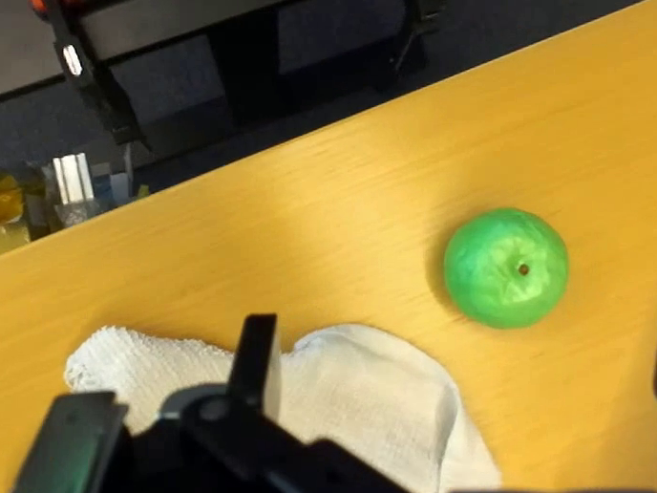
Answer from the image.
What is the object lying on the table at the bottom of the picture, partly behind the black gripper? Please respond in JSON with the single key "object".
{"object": "white cloth"}
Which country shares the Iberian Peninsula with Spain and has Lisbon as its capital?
The country is Portugal.
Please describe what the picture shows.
The picture shows a green, apple-like fruit and a white cloth on a yellowish wooden table, with part of a black gripper in the foreground and a dark floor beyond the table's edge.
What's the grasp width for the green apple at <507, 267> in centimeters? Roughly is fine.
8
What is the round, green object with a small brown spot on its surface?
A green fruit resembling an apple
